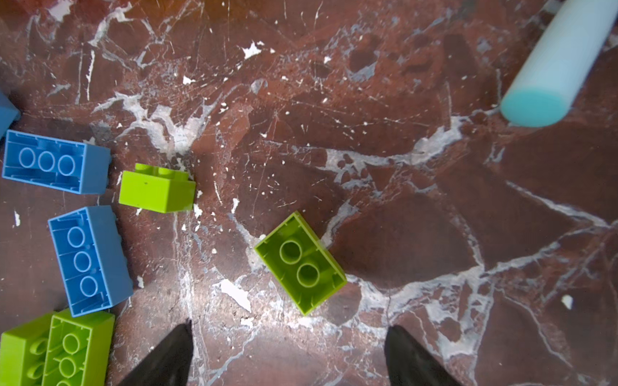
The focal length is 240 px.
what is distance of pixel 47,100 to the camera
[inches] Roughly is fine. Just the number.

7

Distance of pixel 276,50 from the lens? [inches] Roughly is fine. Just the number.

6

Please tell me the depth of pixel 212,373 as seen from the camera. [inches] Roughly is fine. Just the number.

7

what is distance between pixel 212,373 and pixel 438,41
[inches] Roughly is fine. Just the number.

10

Distance of pixel 192,281 from the lens? [inches] Roughly is fine. Just the number.

7

How far does the camera sit from pixel 438,41? [inches] Roughly is fine. Just the number.

6

So how far away from us is pixel 42,68 in this picture? [inches] Roughly is fine. Just the number.

7

